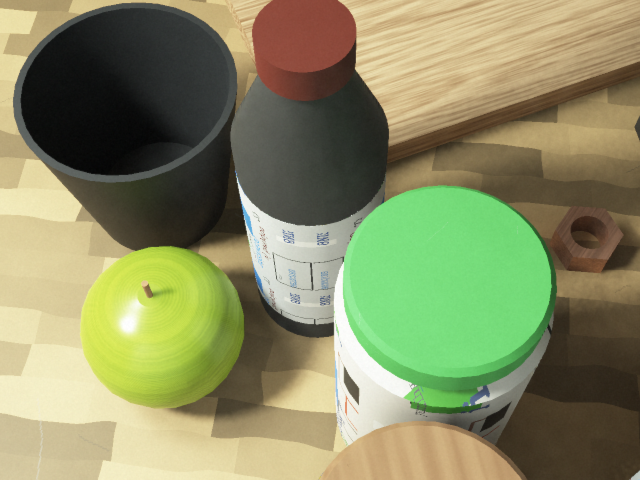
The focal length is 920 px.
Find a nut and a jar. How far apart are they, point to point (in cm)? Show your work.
Nut: at (591, 225), depth ≈ 41.1 cm
Jar: at (440, 313), depth ≈ 25.9 cm
Difference across the image ≈ 9.2 cm
Depth difference = 41.1 − 25.9 = 15.2 cm
Straight-line distance = √(difference across the image² + depth difference²) = √(9.2² + 15.2²) = 17.8 cm
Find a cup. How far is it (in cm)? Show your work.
Location: (134, 119)
Edges: (62, 24), (225, 201)
Size in the image = √((225 − 62)² + (201 − 24)²) = 241 px
Real size ≈ 10.1 cm
Depth = focal length × real size ÷ size in the image = 920 × 10.1 ÷ 241 = 38.6 cm
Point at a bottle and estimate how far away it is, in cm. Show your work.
Location: (306, 158)
Edges: (235, 169), (386, 169)
Size in the image = 386 − 235 = 151 px
Real size ≈ 5.0 cm
Depth = focal length × real size ÷ size in the image = 920 × 5.0 ÷ 151 = 30.5 cm
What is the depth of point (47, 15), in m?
0.485
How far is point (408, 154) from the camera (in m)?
0.437
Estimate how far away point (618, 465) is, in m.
0.366
